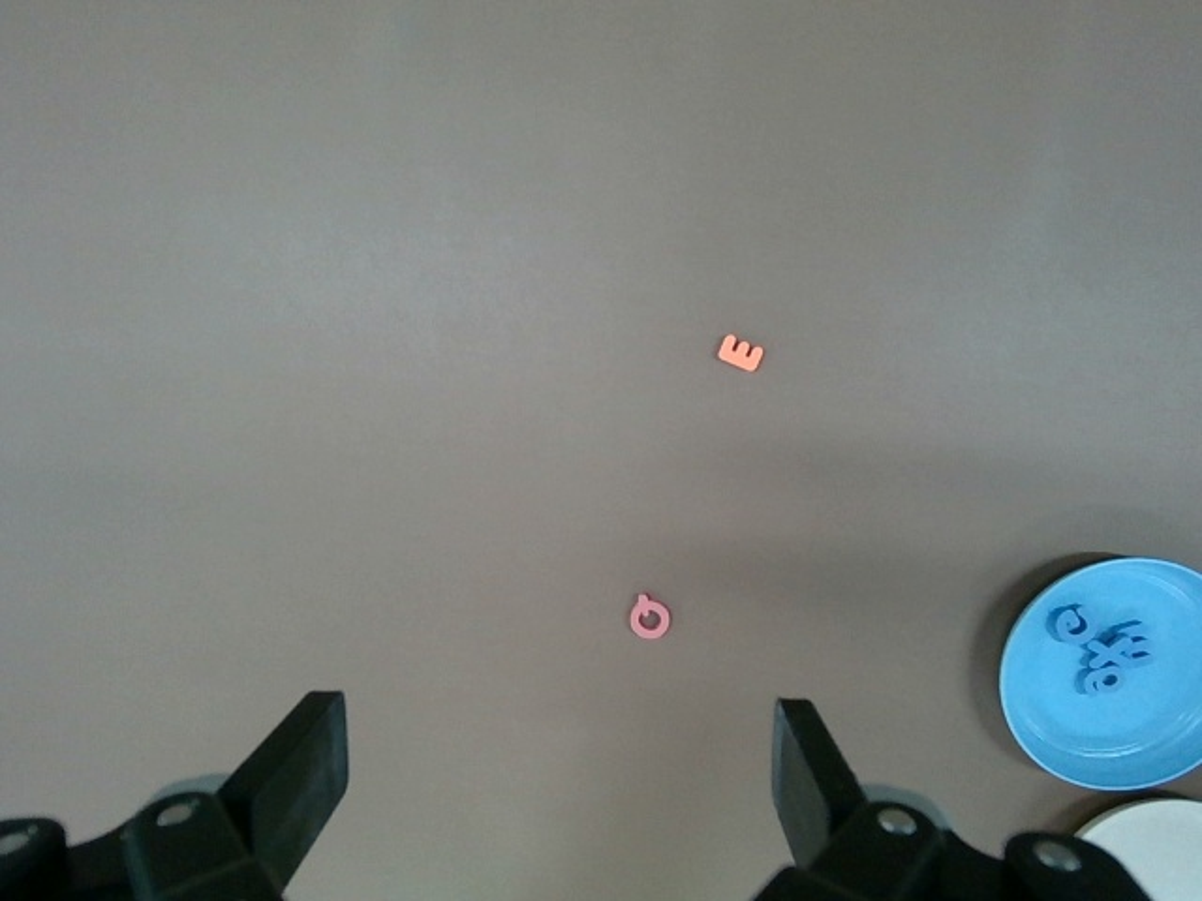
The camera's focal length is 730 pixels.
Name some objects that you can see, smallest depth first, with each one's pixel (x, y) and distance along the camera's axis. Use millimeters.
1. orange letter: [742, 355], 576 mm
2. blue plate: [1101, 676], 595 mm
3. pink letter: [648, 620], 613 mm

